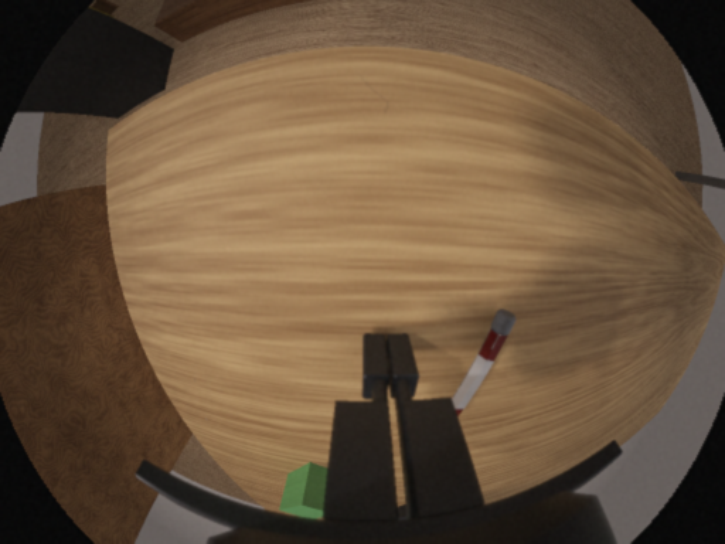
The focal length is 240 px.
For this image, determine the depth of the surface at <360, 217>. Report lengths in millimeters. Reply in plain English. About 83 mm.
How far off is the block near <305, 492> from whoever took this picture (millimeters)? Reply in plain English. Approximately 114 mm.
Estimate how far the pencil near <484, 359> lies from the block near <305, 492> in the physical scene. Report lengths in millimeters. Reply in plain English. Approximately 153 mm.
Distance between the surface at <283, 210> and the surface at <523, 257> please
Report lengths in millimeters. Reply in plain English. I'd say 99 mm.
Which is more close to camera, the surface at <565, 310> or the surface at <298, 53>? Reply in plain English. The surface at <298, 53>, I think.
